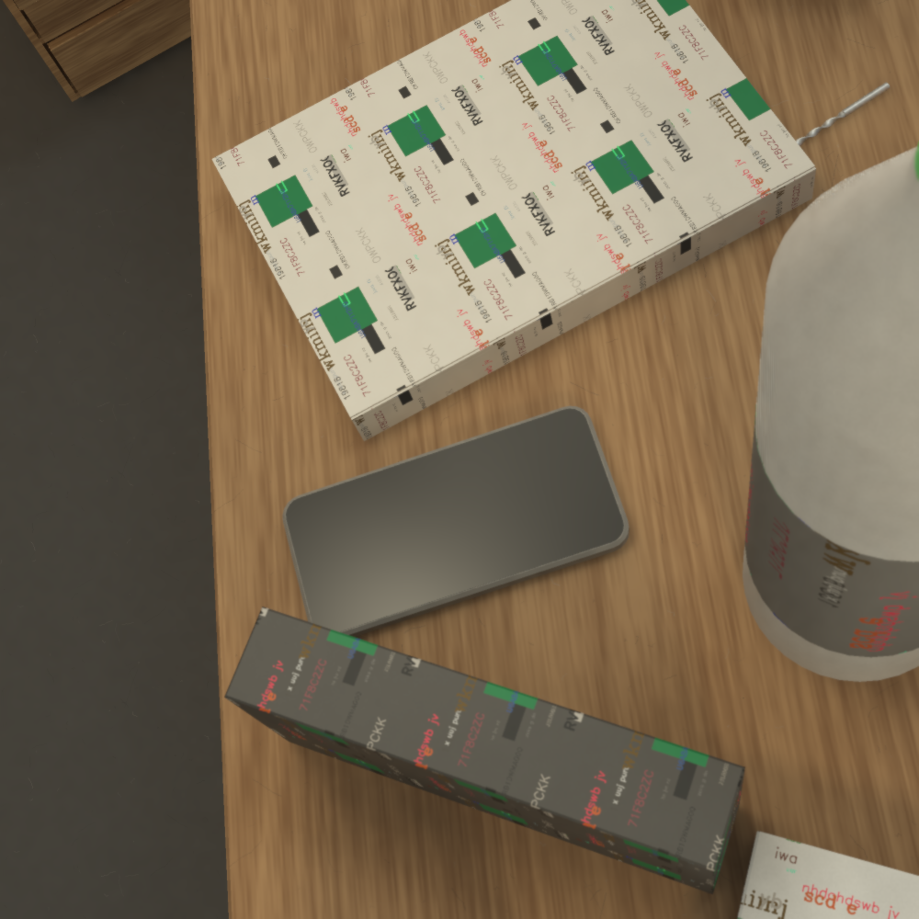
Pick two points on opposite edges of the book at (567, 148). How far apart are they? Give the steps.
Physical size ~ 23.1 cm
Edges: (288, 300), (732, 60)
Size in the image = sqrt((732 - 288)**2 + (300 - 60)**2) = 505 px
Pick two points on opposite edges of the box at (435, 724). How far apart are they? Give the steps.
Physical size ~ 18.1 cm
Edges: (242, 655), (730, 831)
Size in the image = sqrt((730 - 242)**2 + (831 - 655)**2) = 519 px
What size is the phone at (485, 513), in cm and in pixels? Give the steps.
Physical size ~ 14.1 cm
Edges: (297, 576), (610, 472)
Size in the image = sqrt((610 - 297)**2 + (576 - 472)**2) = 330 px
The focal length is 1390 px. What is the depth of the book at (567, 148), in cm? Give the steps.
Distance from the camera = focal length * physical size / size in the image = 1390 * 23.1 / 505 = 63.6 cm
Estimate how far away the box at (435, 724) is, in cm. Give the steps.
Distance from the camera = focal length * physical size / size in the image = 1390 * 18.1 / 519 = 48.5 cm
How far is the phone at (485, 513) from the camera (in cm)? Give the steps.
Distance from the camera = focal length * physical size / size in the image = 1390 * 14.1 / 330 = 59.4 cm
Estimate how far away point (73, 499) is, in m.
1.49
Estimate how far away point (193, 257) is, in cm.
158.1
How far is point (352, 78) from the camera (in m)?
0.70
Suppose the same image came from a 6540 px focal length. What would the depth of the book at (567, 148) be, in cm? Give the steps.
Distance from the camera = focal length * physical size / size in the image = 6540 * 23.1 / 505 = 299.2 cm
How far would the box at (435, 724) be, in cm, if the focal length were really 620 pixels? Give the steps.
Distance from the camera = focal length * physical size / size in the image = 620 * 18.1 / 519 = 21.6 cm
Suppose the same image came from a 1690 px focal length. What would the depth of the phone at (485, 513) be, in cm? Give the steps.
Distance from the camera = focal length * physical size / size in the image = 1690 * 14.1 / 330 = 72.2 cm
